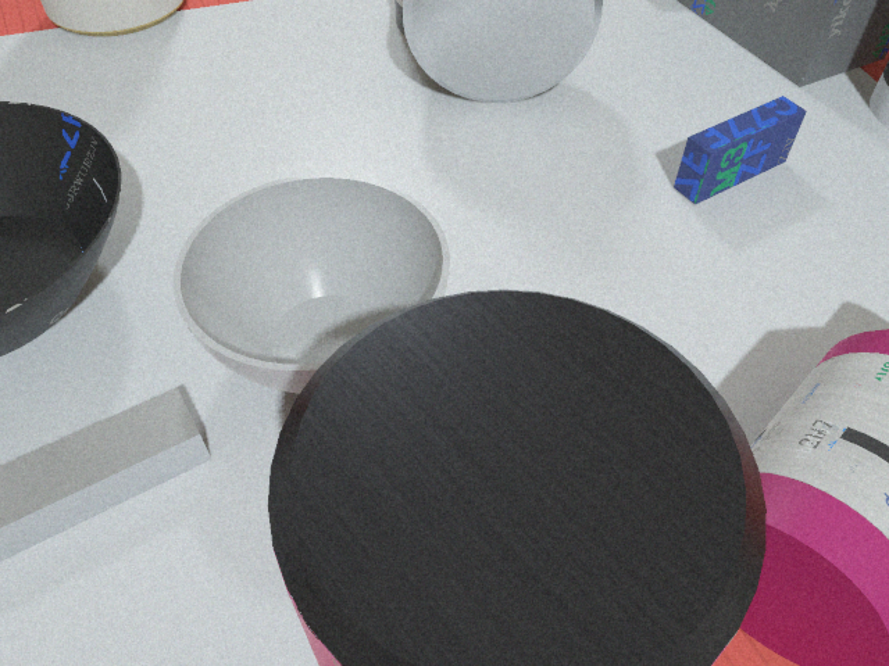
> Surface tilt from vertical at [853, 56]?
0 degrees
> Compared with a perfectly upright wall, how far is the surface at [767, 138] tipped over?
0 degrees
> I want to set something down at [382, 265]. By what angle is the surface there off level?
53 degrees
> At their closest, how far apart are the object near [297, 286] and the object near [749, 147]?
5 inches
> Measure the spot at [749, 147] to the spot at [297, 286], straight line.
7 inches
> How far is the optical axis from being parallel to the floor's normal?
40 degrees
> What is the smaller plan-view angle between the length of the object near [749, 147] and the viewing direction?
58 degrees
